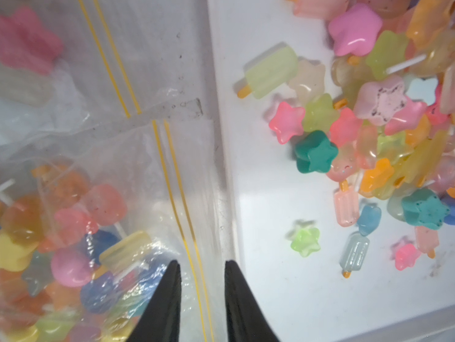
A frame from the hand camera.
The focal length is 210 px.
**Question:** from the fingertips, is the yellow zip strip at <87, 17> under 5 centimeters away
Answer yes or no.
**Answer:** no

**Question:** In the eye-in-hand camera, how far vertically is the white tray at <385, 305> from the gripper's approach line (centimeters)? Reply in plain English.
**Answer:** Should be 10.5 centimeters down.

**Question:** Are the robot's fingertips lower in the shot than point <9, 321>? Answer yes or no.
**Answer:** No.

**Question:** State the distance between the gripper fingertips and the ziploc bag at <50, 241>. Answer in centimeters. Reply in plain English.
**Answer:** The ziploc bag at <50, 241> is 8.3 centimeters away.

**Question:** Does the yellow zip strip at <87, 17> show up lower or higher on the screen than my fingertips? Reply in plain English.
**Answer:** The yellow zip strip at <87, 17> is higher in the picture.

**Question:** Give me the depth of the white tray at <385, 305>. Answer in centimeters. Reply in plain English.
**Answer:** Close to 18.2 centimeters.

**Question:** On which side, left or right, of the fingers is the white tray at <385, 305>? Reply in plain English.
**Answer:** It's right for the white tray at <385, 305>.

